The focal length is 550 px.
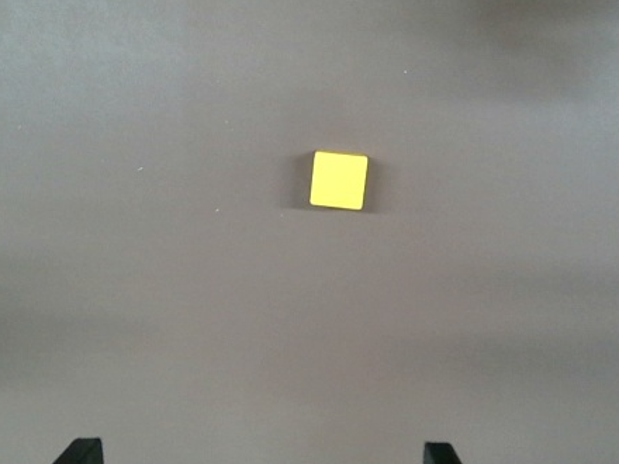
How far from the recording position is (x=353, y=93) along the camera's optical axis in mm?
545

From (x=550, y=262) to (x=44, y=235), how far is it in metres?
0.540

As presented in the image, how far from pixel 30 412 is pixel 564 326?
24.24 inches

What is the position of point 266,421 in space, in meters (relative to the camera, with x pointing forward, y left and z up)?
(0.615, 0.049, -0.218)

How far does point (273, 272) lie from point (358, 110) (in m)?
0.188

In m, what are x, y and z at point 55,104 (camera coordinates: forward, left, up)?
(0.556, 0.259, 0.129)

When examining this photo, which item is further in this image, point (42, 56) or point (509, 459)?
point (509, 459)

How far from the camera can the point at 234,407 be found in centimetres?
61.4

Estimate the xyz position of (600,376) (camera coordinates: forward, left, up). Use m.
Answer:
(0.591, -0.320, -0.159)

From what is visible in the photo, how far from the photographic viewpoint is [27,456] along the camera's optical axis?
0.636m

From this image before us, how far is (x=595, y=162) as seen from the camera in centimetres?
54.9

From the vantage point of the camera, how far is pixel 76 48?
54.5cm

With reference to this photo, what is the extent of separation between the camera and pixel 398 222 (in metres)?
0.568

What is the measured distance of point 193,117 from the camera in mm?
554

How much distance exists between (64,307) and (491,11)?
538mm

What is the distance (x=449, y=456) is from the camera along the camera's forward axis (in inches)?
5.21

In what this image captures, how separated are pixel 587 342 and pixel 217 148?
44.6 centimetres

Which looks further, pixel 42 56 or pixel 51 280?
pixel 51 280

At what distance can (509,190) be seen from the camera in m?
0.557

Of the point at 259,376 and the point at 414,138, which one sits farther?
the point at 259,376

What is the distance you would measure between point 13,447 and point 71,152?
1.199 feet
